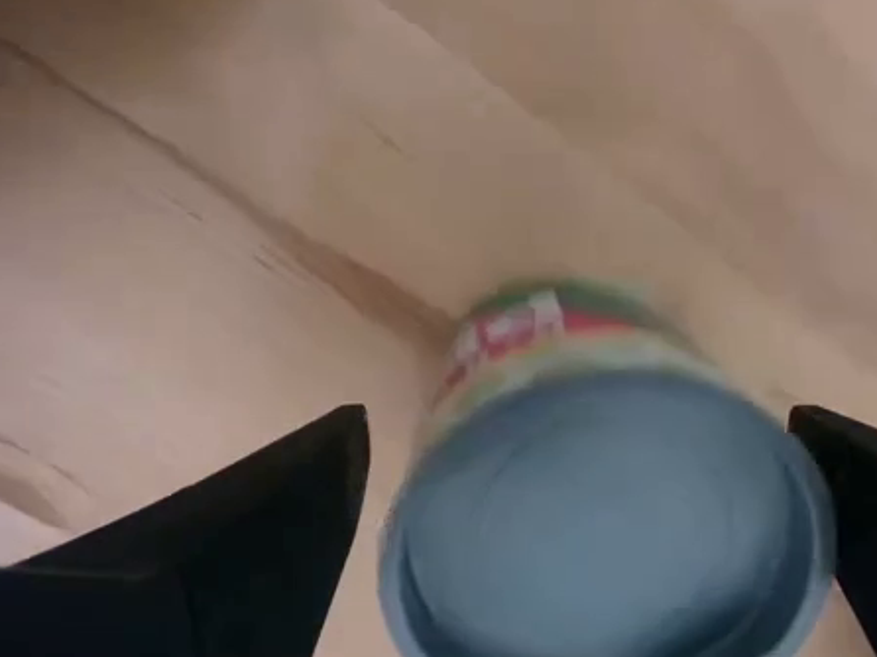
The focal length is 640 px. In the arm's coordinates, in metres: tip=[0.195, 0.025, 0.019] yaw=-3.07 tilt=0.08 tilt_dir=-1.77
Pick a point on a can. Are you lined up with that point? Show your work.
Can: at (604, 482)
Going straight down, the gripper lands at: (589, 428)
Error right in the picture ~ 0.000 m
Error up in the picture ~ 0.001 m
Picture right, in the arm's axes = (cos(yaw), sin(yaw)) = (cos(-3.07), sin(-3.07)) = (-0.997, -0.072)
Picture up, in the arm's axes = (-sin(yaw), cos(yaw)) = (0.072, -0.997)
Move = error right * picture right + error up * picture up = 0.000 * (-0.997, -0.072) + 0.001 * (0.072, -0.997) = (0.000, -0.001) m
Goal = tip + move = (0.195, 0.025) + (0.000, -0.001) = (0.195, 0.024) m
Distance to move = sqrt(0.000**2 + (-0.001)**2) = 0.001 m
Lined up (within 0.02 m)? 0.001 < 0.02, so yes
